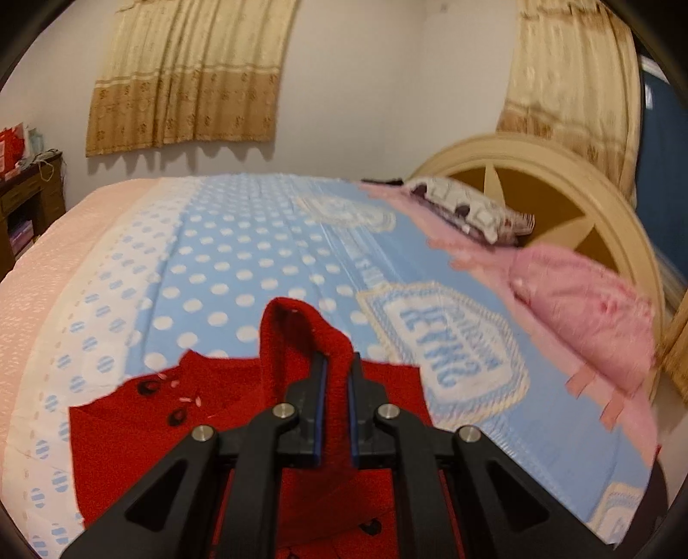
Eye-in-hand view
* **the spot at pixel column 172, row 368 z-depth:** 261 mm
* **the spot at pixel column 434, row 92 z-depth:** 1320 mm
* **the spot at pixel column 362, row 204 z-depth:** 907 mm
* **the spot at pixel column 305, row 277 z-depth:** 476 mm
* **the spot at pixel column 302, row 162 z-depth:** 1836 mm
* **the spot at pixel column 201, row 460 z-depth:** 51 mm
